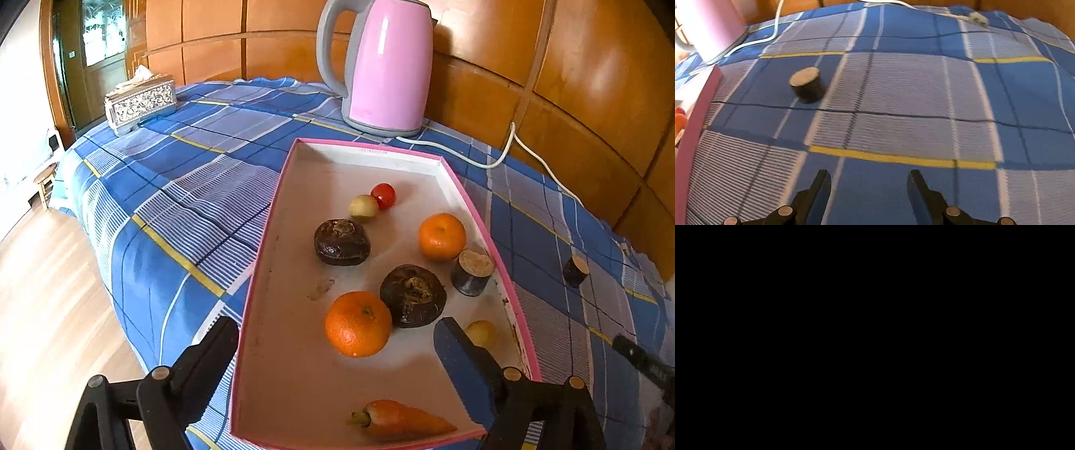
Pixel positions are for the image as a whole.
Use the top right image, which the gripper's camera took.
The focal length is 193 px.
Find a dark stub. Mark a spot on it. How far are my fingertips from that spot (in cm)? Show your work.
Where the fingertips would meet: pixel (870, 175), depth ≈ 12.9 cm
Dark stub: pixel (806, 85), depth ≈ 19.2 cm
Ahead = object depth - fingertip depth = 19.2 - 12.9 = 6.3 cm
Right of the fingertips ≈ -6.6 cm
Down from the fingertips ≈ -7.5 cm
Total distance = √(ahead² + right² + down²) = √(6.3² + (-6.6)² + (-7.5)²) = 11.8 cm
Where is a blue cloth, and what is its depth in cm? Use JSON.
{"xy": [935, 107], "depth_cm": 18.4}
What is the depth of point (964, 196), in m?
0.12
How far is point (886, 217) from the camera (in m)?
0.12
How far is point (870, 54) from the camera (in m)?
0.26
